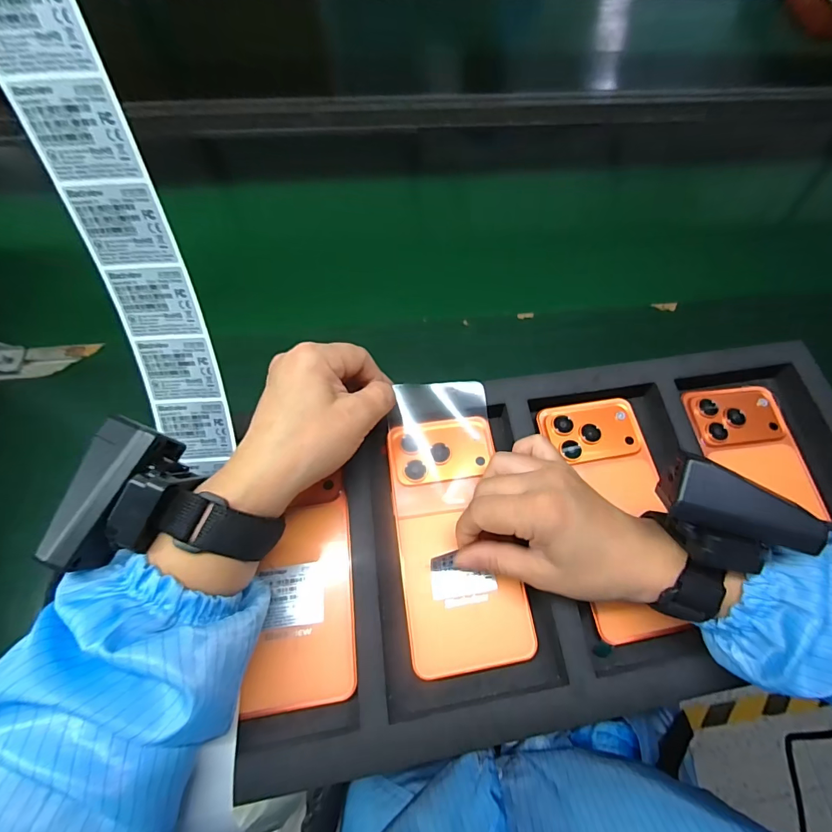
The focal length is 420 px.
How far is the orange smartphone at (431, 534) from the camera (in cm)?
27.3
